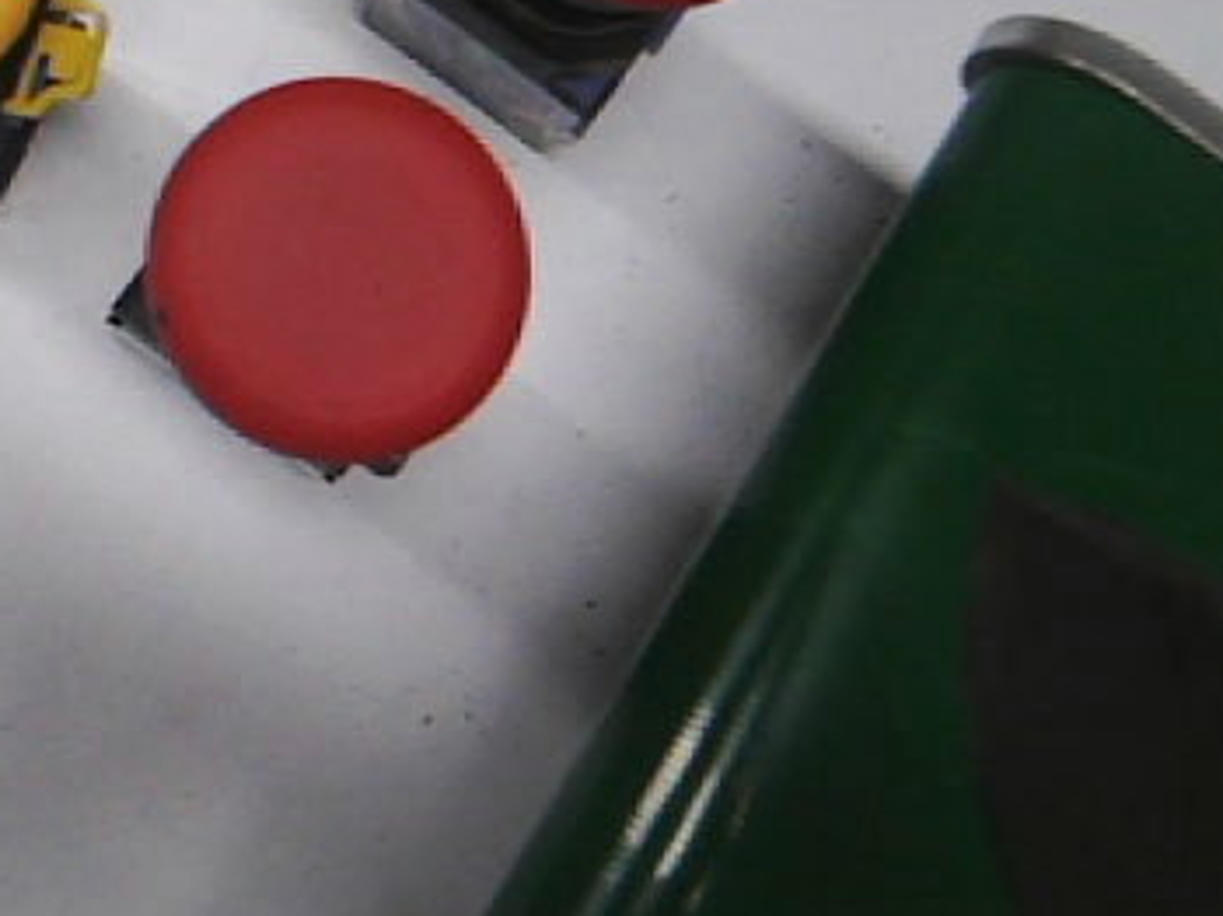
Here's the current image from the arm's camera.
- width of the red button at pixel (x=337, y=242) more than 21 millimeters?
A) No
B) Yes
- B
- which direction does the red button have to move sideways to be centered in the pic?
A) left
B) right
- B
